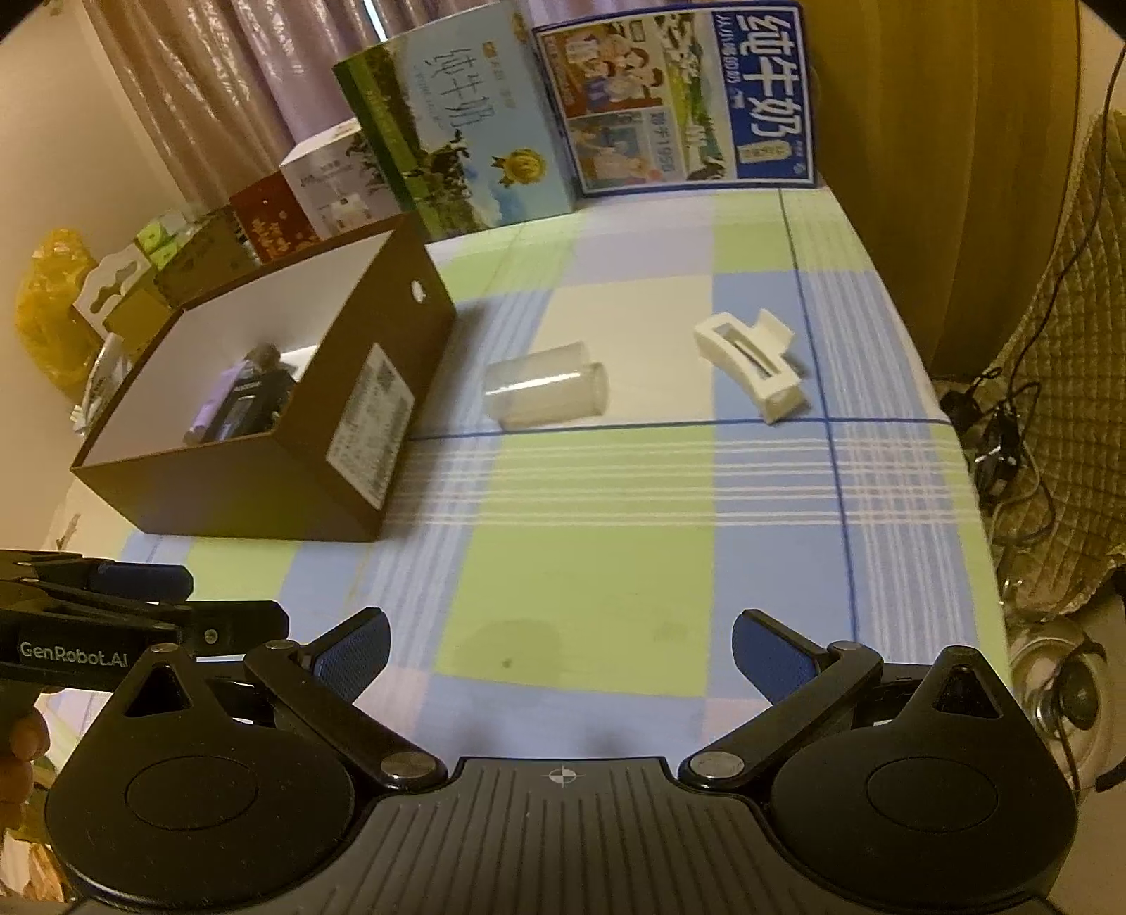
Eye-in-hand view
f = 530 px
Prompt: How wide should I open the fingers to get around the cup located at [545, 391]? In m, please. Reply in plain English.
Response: Best guess: 0.052 m.

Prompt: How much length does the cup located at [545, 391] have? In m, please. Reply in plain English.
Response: Roughly 0.091 m.

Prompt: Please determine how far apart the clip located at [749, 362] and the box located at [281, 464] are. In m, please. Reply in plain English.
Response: It's about 0.292 m.

